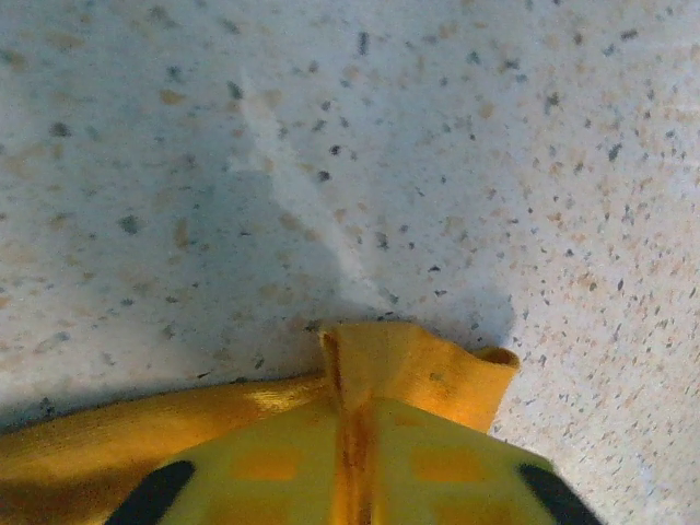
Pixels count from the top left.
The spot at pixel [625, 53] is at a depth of 0.094 metres.
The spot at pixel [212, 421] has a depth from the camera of 0.083 metres.
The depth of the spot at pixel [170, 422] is 0.079 metres.
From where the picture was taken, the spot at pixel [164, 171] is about 0.065 metres away.
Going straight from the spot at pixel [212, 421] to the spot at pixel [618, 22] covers 0.118 metres.
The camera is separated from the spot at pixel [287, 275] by 0.081 metres.
